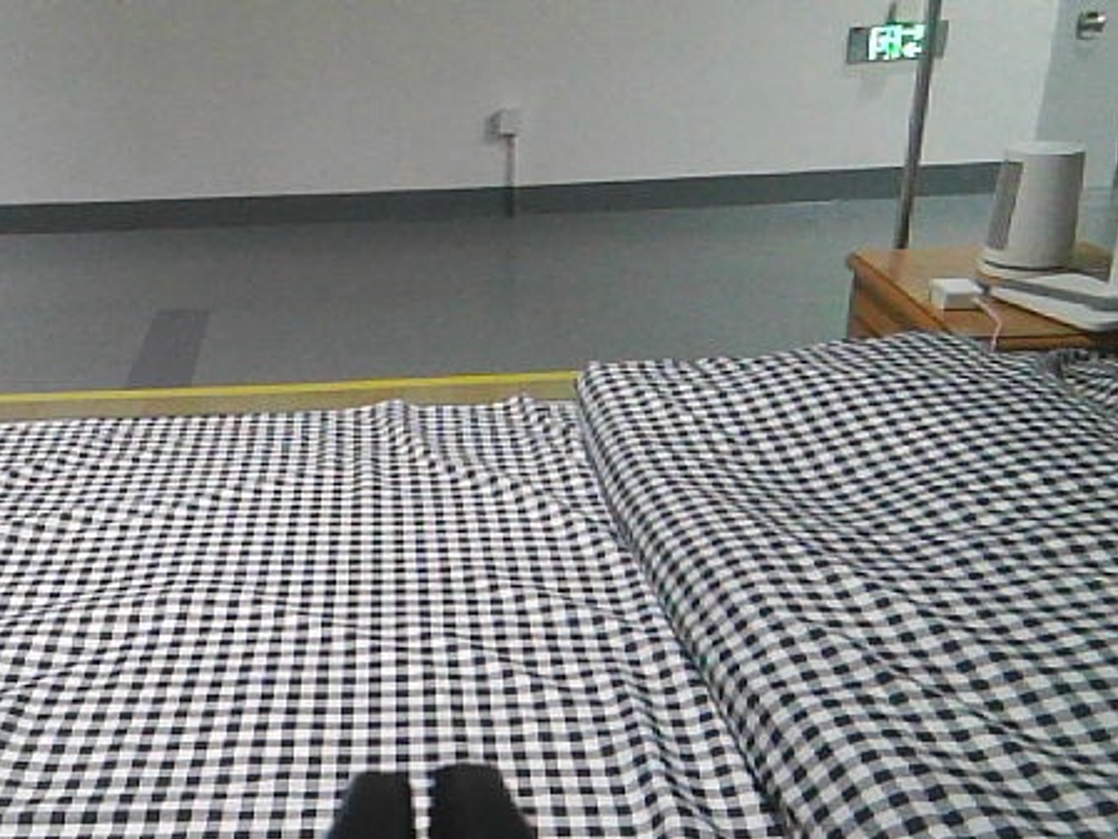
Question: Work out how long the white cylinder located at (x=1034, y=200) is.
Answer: 17.7 cm.

